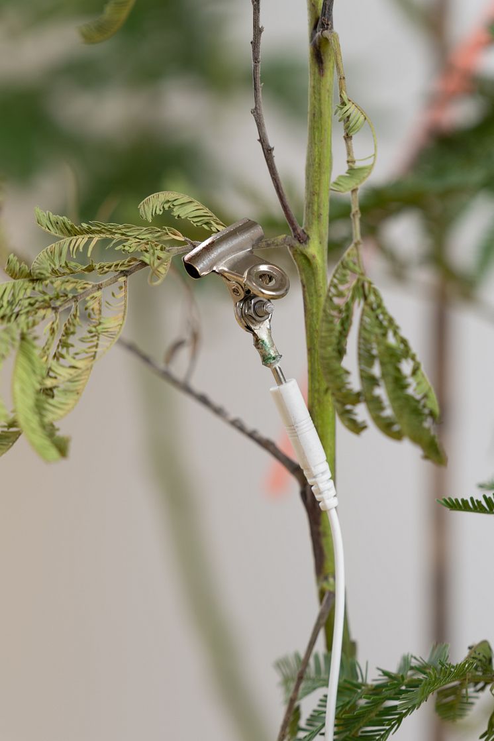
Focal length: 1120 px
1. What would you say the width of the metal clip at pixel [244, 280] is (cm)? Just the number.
1.8
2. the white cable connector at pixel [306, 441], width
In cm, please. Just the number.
0.6
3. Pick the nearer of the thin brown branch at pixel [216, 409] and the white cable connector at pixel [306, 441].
white cable connector
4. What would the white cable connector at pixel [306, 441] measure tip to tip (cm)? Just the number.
3.0
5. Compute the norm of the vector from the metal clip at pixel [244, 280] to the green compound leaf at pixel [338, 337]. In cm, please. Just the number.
2.5
